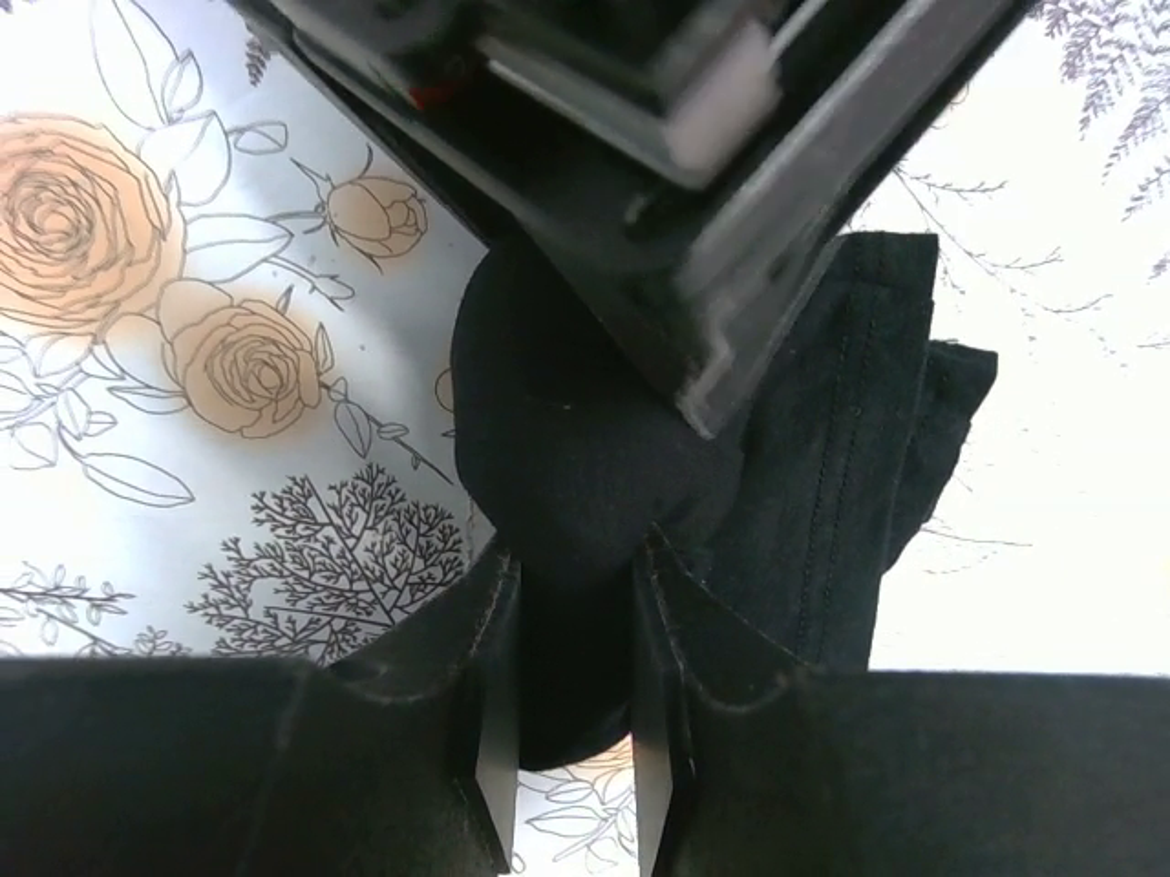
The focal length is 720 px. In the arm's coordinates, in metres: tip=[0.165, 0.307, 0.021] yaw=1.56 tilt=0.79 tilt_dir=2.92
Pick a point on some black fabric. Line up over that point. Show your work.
Black fabric: at (790, 512)
Where the gripper would land: (579, 538)
Error right in the picture ≈ 0.042 m
Error up in the picture ≈ 0.005 m
Picture right, in the arm's axes = (cos(yaw), sin(yaw)) = (cos(1.56), sin(1.56)) = (0.011, 1.000)
Picture up, in the arm's axes = (-sin(yaw), cos(yaw)) = (-1.000, 0.011)
Move = error right * picture right + error up * picture up = 0.042 * (0.011, 1.000) + 0.005 * (-1.000, 0.011) = (-0.005, 0.042) m
New position = tip + move = (0.165, 0.307) + (-0.005, 0.042) = (0.160, 0.349) m
Distance to move = sqrt((-0.005)^2 + 0.042^2) = 0.042 m
Lined up already (within 0.02 m)? 0.042 >= 0.02, so no
